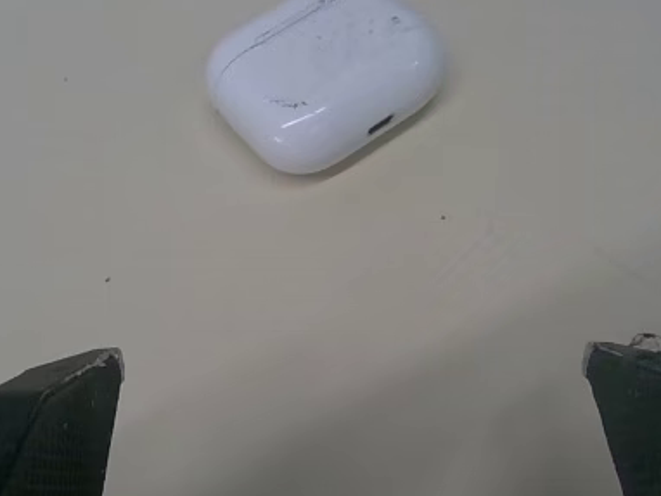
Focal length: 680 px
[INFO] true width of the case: 50 mm
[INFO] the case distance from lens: 147 mm
